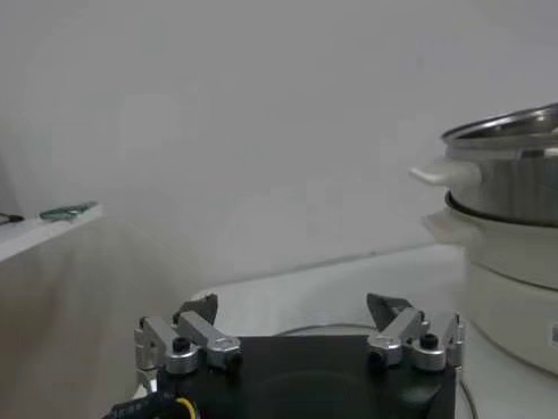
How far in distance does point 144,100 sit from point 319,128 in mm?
316

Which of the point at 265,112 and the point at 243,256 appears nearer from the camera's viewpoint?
the point at 265,112

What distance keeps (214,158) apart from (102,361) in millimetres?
492

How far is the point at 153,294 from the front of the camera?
0.741 m

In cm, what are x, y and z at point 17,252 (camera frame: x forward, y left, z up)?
(42.2, 30.1, -4.9)

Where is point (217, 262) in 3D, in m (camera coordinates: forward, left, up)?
(0.723, 0.119, -0.103)

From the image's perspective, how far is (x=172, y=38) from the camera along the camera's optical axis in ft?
2.104

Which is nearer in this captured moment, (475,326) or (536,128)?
(475,326)

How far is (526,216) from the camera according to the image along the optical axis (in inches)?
12.14

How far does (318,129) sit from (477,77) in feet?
0.923

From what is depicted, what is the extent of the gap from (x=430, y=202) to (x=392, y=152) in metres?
0.116

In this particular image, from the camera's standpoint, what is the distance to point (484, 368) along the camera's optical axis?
14.25 inches

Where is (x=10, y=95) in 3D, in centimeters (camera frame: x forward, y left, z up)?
(66.8, 48.9, 20.8)

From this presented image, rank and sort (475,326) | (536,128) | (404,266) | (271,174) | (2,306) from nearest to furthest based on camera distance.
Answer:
1. (475,326)
2. (536,128)
3. (404,266)
4. (271,174)
5. (2,306)

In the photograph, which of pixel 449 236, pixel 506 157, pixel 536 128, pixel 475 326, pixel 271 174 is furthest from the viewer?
pixel 271 174

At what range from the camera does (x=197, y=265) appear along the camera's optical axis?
726 millimetres

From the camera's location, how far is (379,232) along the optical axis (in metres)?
0.701

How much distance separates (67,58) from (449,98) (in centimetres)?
67.2

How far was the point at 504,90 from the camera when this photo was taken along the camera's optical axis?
2.094 feet

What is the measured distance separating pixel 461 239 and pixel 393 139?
0.334 m

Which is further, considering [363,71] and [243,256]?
[243,256]

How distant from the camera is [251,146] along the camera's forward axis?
2.216 ft

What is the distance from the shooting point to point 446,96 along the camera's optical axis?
0.645 m
